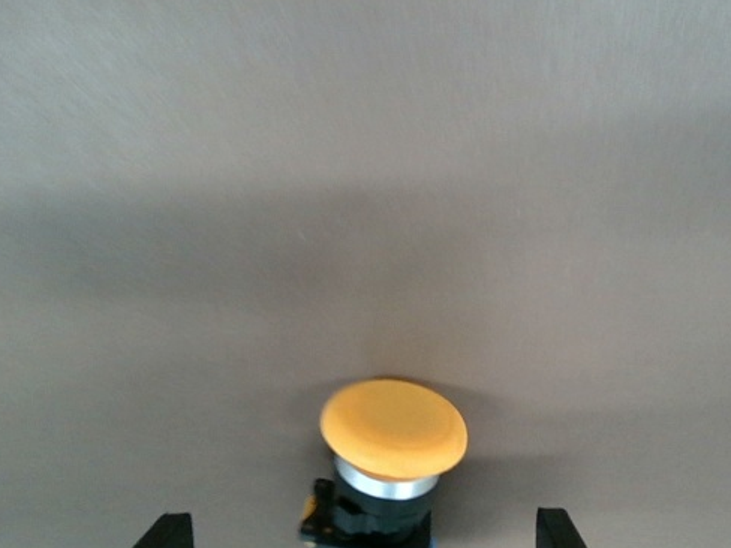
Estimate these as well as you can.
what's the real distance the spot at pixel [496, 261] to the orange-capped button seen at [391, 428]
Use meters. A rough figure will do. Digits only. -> 0.05
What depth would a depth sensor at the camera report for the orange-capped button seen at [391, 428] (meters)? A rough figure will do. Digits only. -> 0.15
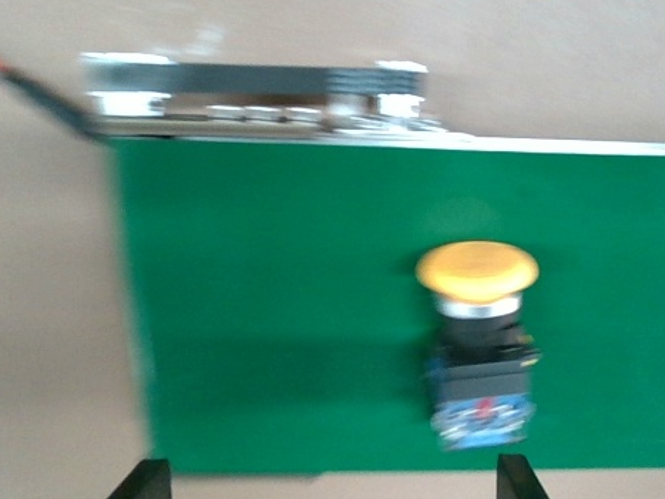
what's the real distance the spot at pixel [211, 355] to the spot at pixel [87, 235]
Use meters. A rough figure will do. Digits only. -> 0.10
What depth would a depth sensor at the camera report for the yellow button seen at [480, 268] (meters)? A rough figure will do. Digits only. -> 0.20
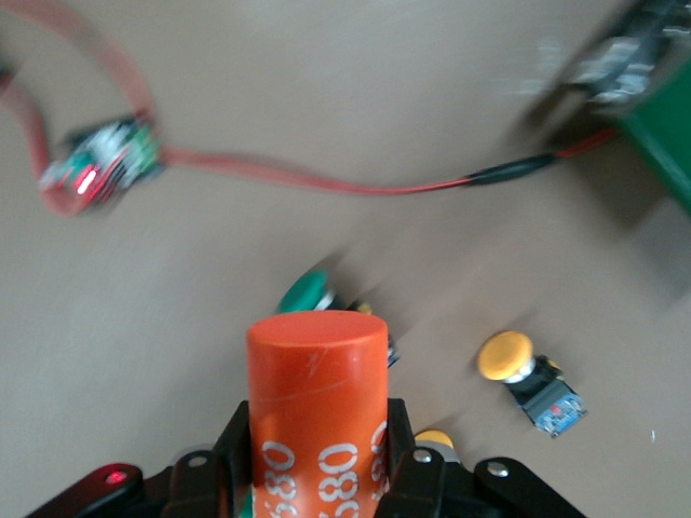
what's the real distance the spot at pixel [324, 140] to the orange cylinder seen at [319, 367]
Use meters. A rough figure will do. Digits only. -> 0.18
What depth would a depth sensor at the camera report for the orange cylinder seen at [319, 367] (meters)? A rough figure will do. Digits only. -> 0.12
